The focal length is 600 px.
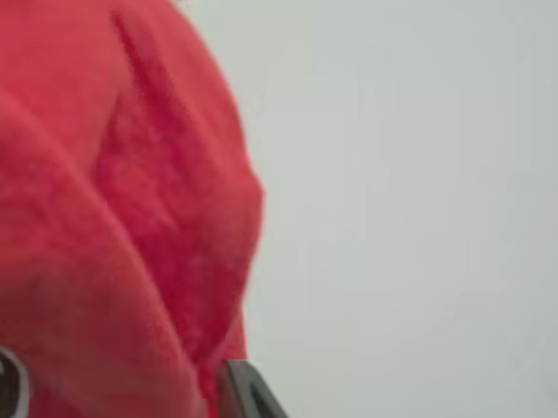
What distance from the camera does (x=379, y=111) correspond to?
24.81 inches

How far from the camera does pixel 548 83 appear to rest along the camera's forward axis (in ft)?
1.97

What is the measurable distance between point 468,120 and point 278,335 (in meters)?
0.27

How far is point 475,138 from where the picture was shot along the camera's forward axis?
2.014 feet

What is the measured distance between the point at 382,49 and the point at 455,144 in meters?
0.11

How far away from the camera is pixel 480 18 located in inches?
23.98

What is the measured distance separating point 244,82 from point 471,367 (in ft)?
1.17

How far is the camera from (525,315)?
2.005 ft

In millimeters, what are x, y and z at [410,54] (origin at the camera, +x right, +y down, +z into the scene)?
(108, -133, 622)

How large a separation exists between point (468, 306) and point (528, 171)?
0.13 meters

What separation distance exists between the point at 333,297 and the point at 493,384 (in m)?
0.17

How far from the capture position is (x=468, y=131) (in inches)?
24.21

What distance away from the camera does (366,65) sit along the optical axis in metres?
0.63

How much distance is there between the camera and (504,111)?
0.61m

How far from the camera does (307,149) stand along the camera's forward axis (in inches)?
25.45

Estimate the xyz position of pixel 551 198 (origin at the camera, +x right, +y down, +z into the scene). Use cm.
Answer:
(22.5, -0.4, 60.3)

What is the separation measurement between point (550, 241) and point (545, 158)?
0.07 meters

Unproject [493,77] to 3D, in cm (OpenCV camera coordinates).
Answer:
(17.4, -10.7, 60.9)
